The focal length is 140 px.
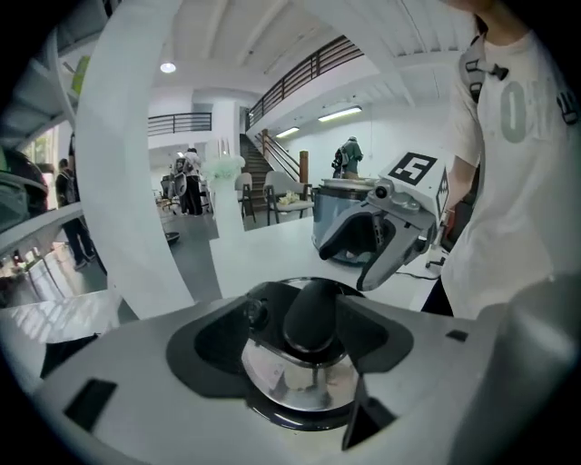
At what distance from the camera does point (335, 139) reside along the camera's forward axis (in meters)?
3.295

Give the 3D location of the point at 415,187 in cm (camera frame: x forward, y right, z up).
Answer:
(12.7, 14.4, 5.2)

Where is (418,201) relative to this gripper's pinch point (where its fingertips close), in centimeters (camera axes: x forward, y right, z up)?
(2.3, 14.5, 9.0)

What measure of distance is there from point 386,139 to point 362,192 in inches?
132.71

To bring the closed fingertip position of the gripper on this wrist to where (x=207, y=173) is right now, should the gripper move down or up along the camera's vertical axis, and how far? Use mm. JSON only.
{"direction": "up", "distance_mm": 221}

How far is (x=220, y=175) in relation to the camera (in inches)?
14.20

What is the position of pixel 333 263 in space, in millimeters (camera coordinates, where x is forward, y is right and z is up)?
(375, 113, -93)

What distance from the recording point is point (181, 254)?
1304 mm

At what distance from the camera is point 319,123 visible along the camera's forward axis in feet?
11.453

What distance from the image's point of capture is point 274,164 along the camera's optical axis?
12.879 ft

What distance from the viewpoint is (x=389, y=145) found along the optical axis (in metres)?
2.310

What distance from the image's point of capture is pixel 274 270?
354mm

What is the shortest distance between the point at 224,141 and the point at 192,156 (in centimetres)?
75.5

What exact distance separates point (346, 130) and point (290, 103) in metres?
1.551

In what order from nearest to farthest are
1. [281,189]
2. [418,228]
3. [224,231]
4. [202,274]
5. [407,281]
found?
[418,228] < [407,281] < [224,231] < [202,274] < [281,189]

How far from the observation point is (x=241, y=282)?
1.007 feet

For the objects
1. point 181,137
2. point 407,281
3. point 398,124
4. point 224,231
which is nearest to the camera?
point 407,281

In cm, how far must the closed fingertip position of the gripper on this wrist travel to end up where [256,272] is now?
26.5

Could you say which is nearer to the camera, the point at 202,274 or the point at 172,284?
the point at 172,284

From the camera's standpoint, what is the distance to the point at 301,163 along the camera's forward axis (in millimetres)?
2834

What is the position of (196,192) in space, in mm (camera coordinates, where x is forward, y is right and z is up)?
(2536, -2082, 842)

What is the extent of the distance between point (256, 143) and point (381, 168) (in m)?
4.193

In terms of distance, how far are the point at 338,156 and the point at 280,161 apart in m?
1.834

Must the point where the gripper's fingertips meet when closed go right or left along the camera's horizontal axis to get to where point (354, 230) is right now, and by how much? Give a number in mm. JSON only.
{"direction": "right", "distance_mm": 85}

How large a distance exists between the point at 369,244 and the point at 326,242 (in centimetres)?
8.0

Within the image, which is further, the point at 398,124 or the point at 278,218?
the point at 398,124

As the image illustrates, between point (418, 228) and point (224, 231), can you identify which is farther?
point (224, 231)
